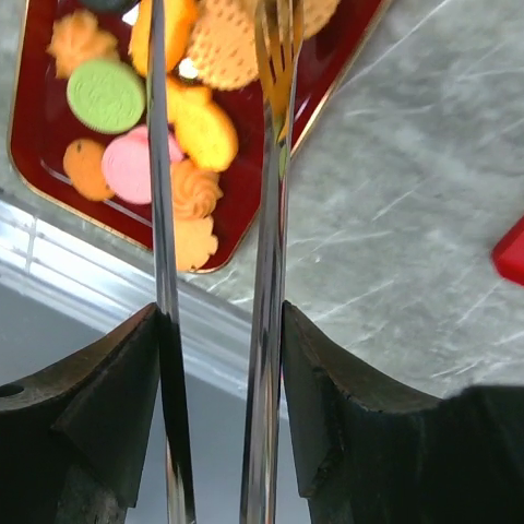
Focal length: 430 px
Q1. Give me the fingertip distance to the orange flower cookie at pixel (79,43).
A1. 0.187 m

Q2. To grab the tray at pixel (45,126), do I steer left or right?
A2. left

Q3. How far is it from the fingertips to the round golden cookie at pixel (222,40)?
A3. 0.150 m

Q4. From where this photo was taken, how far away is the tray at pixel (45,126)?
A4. 0.285 m

